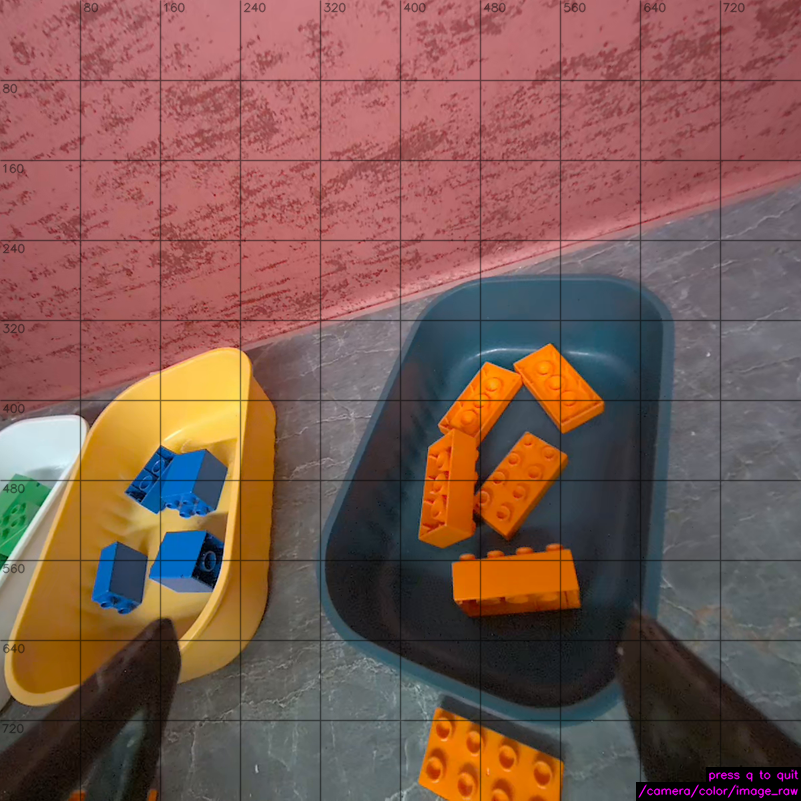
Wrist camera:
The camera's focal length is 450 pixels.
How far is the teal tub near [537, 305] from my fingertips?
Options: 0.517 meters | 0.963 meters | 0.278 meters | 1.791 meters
0.278 meters
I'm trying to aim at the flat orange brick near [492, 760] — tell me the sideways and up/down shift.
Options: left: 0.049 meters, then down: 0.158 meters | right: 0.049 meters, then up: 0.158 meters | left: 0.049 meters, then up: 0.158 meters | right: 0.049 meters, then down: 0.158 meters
right: 0.049 meters, then down: 0.158 meters
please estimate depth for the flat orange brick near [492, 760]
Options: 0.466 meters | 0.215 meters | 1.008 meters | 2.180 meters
0.215 meters
